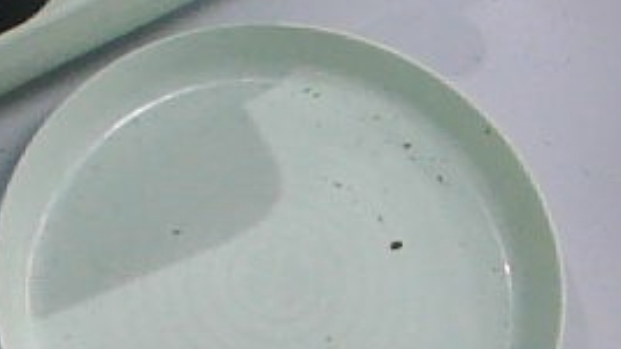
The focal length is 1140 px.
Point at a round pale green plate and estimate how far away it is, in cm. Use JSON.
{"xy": [247, 198], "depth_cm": 39.4}
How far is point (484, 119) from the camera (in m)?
0.396
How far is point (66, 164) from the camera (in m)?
0.389
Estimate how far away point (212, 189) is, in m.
0.395
